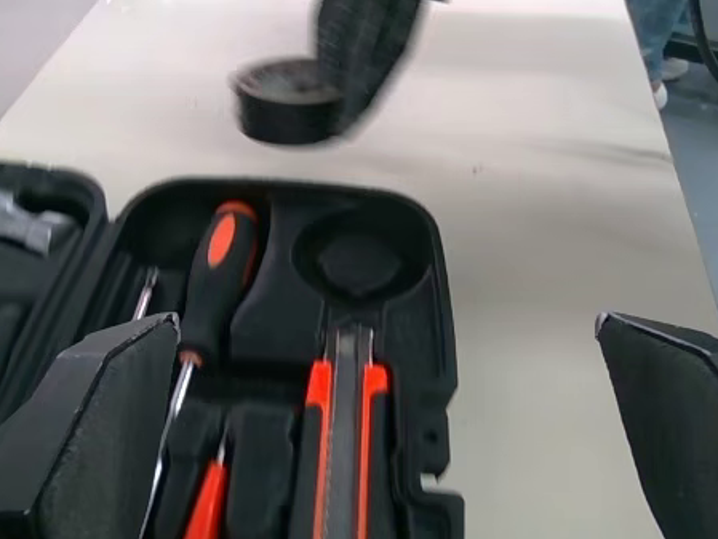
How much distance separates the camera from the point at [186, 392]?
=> 22.0 cm
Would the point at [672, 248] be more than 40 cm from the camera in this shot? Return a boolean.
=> false
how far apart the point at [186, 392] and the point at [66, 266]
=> 7.8 cm
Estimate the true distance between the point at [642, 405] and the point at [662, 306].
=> 20.6 cm
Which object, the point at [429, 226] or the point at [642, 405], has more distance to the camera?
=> the point at [429, 226]
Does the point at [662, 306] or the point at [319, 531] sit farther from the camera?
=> the point at [662, 306]
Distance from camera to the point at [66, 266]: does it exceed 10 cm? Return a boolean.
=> true
